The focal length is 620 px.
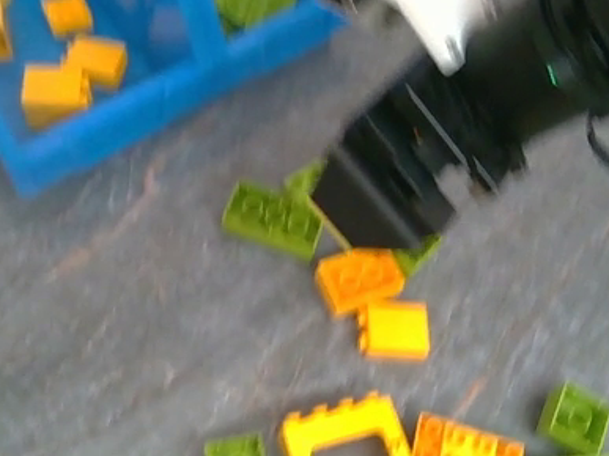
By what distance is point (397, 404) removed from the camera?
0.382 meters

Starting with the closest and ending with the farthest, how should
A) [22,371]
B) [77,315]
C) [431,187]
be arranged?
[431,187]
[22,371]
[77,315]

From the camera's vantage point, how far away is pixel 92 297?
384 millimetres

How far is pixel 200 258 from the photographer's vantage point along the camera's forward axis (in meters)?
0.410

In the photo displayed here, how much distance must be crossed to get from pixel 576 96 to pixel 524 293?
226mm

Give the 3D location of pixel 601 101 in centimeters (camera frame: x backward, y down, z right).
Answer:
(-23.7, -4.7, 11.0)

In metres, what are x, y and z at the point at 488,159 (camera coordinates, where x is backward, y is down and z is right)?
(-0.260, -0.028, 0.075)

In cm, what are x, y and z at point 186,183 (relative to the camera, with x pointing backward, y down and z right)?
(-43.8, -3.2, -8.4)

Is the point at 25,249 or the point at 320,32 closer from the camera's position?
the point at 25,249

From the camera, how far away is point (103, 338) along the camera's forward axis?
0.372 meters

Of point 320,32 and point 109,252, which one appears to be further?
point 320,32

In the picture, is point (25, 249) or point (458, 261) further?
point (458, 261)

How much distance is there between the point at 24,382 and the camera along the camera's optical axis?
352 millimetres

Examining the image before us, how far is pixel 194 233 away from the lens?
41.9cm

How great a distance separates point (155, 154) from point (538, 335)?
295 mm

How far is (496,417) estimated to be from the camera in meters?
0.388

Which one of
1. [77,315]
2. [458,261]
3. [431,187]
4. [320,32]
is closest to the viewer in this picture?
[431,187]

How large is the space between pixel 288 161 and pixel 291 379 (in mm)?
165

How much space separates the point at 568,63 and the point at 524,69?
1.6cm

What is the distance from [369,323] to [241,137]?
0.564ft

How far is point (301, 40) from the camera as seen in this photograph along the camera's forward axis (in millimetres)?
477

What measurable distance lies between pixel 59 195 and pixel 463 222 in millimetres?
287

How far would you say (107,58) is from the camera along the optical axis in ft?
1.495
